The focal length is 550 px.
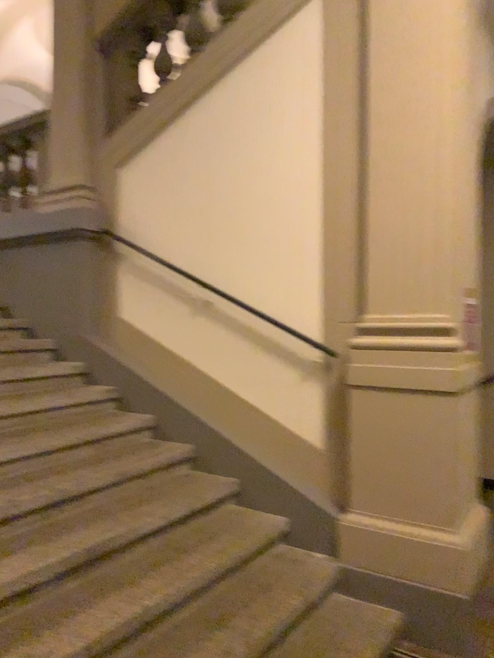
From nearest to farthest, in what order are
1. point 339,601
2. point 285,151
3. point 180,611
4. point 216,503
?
point 180,611
point 339,601
point 216,503
point 285,151

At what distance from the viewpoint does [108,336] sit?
3838 millimetres

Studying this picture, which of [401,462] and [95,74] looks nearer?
[401,462]

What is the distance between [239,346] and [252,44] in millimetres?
1784

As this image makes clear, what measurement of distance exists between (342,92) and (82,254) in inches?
84.0

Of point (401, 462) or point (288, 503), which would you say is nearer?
point (401, 462)

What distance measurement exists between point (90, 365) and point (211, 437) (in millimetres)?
1057

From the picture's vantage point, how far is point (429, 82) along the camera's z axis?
259 cm

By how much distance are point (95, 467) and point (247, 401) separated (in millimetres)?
957

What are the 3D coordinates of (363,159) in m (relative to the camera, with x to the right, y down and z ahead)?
(0.59, -0.82, 2.78)

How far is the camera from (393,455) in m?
2.61

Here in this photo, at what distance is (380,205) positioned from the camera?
276cm

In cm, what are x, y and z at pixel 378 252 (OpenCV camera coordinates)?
(67, -35, 277)

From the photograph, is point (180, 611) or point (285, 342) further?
point (285, 342)

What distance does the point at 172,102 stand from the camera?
3.57 metres

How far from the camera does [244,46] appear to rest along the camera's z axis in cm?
323

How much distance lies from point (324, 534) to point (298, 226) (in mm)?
1665

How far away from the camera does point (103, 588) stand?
6.98 feet

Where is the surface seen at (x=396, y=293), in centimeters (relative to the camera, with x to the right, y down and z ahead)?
(74, -14, 269)

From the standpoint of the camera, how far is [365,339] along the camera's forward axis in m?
2.70

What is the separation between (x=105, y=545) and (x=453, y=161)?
7.62 feet

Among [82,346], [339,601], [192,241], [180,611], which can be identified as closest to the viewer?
[180,611]

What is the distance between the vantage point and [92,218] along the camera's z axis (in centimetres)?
394
